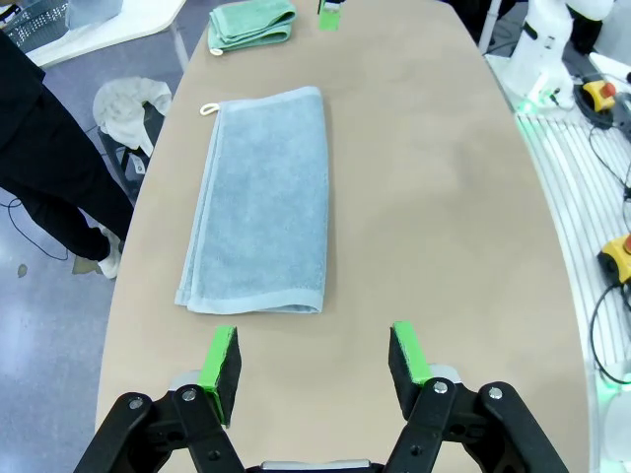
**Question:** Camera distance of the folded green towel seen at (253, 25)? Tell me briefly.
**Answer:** 64.1 cm from the camera.

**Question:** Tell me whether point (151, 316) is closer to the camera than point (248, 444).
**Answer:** no

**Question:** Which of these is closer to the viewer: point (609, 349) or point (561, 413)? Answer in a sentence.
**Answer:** Pretty sure it's point (561, 413).

